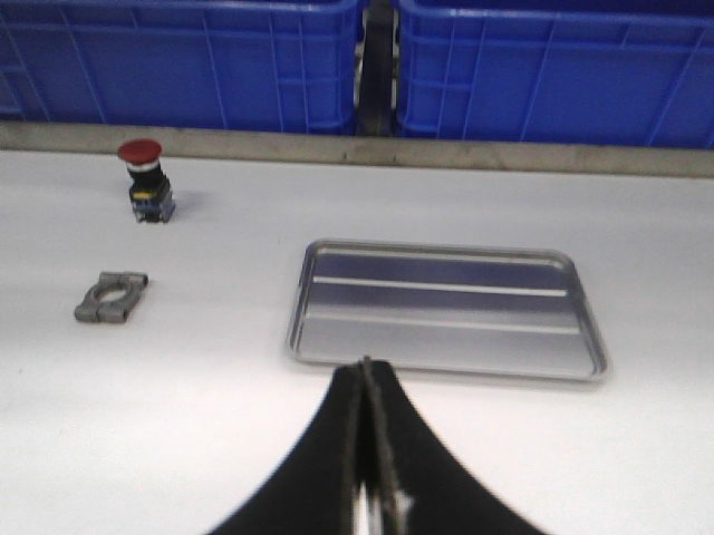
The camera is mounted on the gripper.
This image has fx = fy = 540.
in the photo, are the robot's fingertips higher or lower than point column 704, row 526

higher

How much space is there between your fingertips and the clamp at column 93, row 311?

362 mm

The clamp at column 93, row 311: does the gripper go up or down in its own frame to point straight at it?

down

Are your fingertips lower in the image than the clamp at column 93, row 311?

yes

